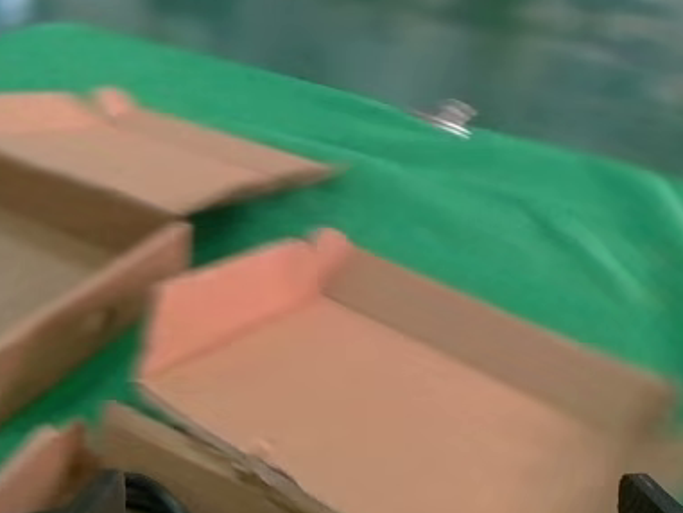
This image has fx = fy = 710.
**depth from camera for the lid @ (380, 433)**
15.0 inches

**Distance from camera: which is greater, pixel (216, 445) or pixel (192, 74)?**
pixel (192, 74)

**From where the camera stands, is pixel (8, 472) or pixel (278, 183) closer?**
pixel (8, 472)

